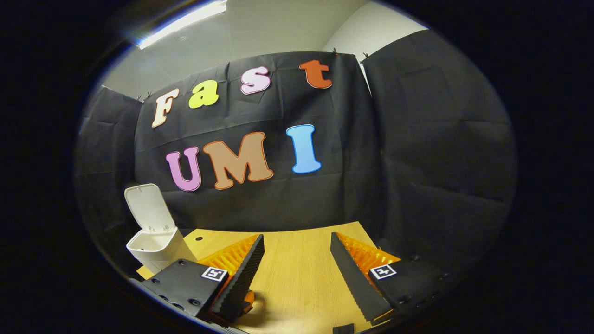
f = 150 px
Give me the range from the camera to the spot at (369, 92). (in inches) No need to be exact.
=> Approximately 32 inches.
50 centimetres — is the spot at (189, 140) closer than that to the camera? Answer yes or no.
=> No
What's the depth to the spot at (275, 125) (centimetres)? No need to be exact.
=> About 80 centimetres from the camera.
